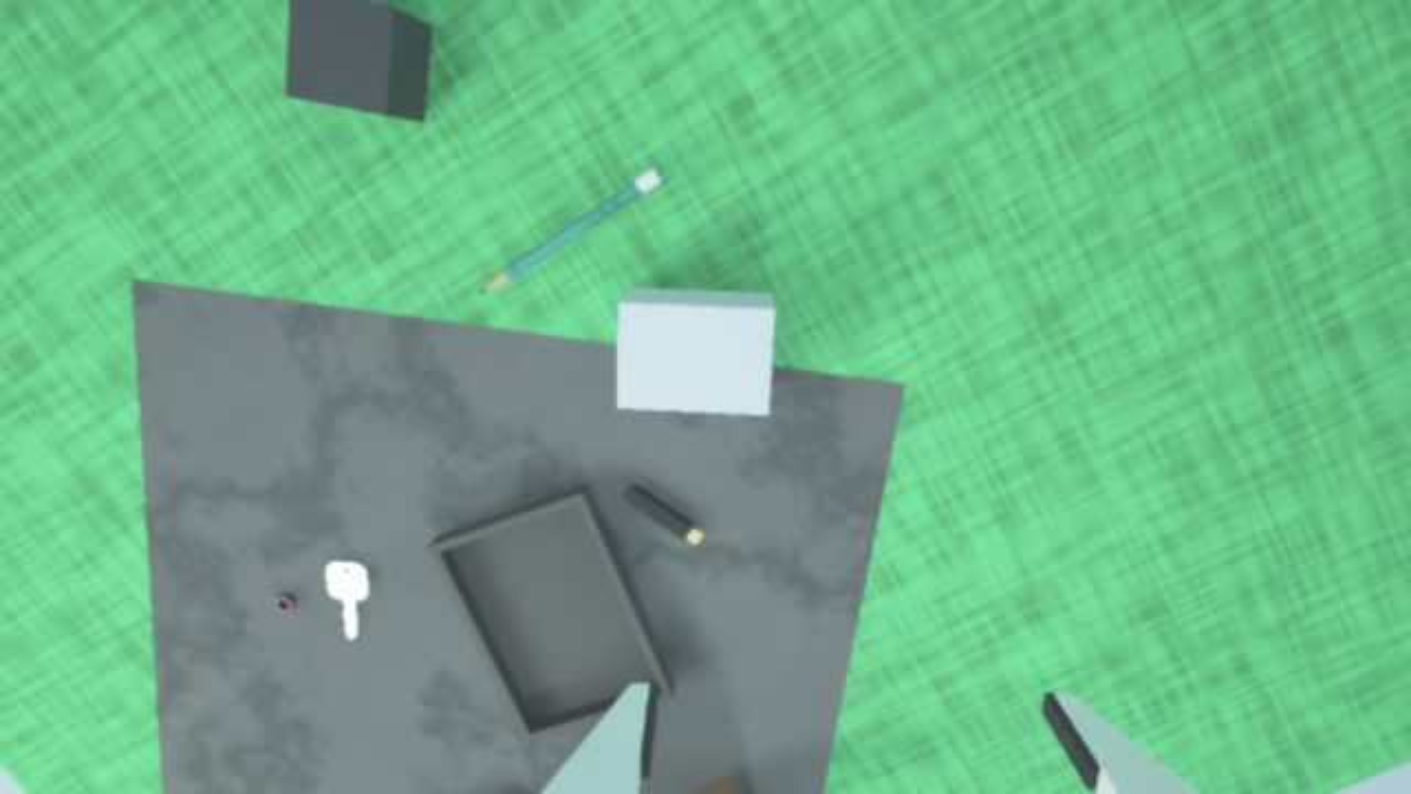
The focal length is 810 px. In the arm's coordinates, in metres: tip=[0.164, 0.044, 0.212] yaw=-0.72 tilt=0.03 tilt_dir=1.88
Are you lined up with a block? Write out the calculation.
Block: at (695, 351)
Spot straight below the gripper: (782, 372)
Gap right in the picture ≈ -0.043 m
Gap up in the picture ≈ 0.021 m
Picture right, in the arm's axes = (cos(yaw), sin(yaw)) = (cos(-0.72), sin(-0.72)) = (0.752, -0.659)
Picture up, in the arm's axes = (-sin(yaw), cos(yaw)) = (0.659, 0.752)
Move = gap right × picture right + gap up × picture up = -0.043 × (0.752, -0.659) + 0.021 × (0.659, 0.752) = (-0.018, 0.044) m
New position = tip + move = (0.164, 0.044) + (-0.018, 0.044) = (0.146, 0.088) m
Length of the move = √((-0.018)² + 0.044²) = 0.048 m
Lined up (within 0.02 m)? 0.048 ≥ 0.02, so no
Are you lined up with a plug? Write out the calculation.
Plug: at (662, 514)
Spot straight below the gripper: (782, 372)
Gap right in the picture ≈ -0.063 m
Gap up in the picture ≈ -0.081 m
Picture right, in the arm's axes = (cos(yaw), sin(yaw)) = (cos(-0.72), sin(-0.72)) = (0.752, -0.659)
Picture up, in the arm's axes = (-sin(yaw), cos(yaw)) = (0.659, 0.752)
Move = gap right × picture right + gap up × picture up = -0.063 × (0.752, -0.659) + (-0.081) × (0.659, 0.752) = (-0.101, -0.019) m
New position = tip + move = (0.164, 0.044) + (-0.101, -0.019) = (0.063, 0.025) m
Length of the move = √((-0.101)² + (-0.019)²) = 0.103 m
Lined up (within 0.02 m)? 0.103 ≥ 0.02, so no
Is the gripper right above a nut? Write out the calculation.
Nut: at (281, 605)
Spot straight below the gripper: (782, 372)
Gap right in the picture ≈ -0.289 m
Gap up in the picture ≈ -0.147 m
Picture right, in the arm's axes = (cos(yaw), sin(yaw)) = (cos(-0.72), sin(-0.72)) = (0.752, -0.659)
Picture up, in the arm's axes = (-sin(yaw), cos(yaw)) = (0.659, 0.752)
Move = gap right × picture right + gap up × picture up = -0.289 × (0.752, -0.659) + (-0.147) × (0.659, 0.752) = (-0.314, 0.080) m
New position = tip + move = (0.164, 0.044) + (-0.314, 0.080) = (-0.150, 0.124) m
Length of the move = √((-0.314)² + 0.080²) = 0.324 m
Lined up (within 0.02 m)? 0.324 ≥ 0.02, so no
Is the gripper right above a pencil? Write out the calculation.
Pencil: at (576, 228)
Spot straight below the gripper: (782, 372)
Gap right in the picture ≈ -0.106 m
Gap up in the picture ≈ 0.073 m
Picture right, in the arm's axes = (cos(yaw), sin(yaw)) = (cos(-0.72), sin(-0.72)) = (0.752, -0.659)
Picture up, in the arm's axes = (-sin(yaw), cos(yaw)) = (0.659, 0.752)
Move = gap right × picture right + gap up × picture up = -0.106 × (0.752, -0.659) + 0.073 × (0.659, 0.752) = (-0.032, 0.125) m
New position = tip + move = (0.164, 0.044) + (-0.032, 0.125) = (0.132, 0.169) m
Length of the move = √((-0.032)² + 0.125²) = 0.129 m
Lined up (within 0.02 m)? 0.129 ≥ 0.02, so no
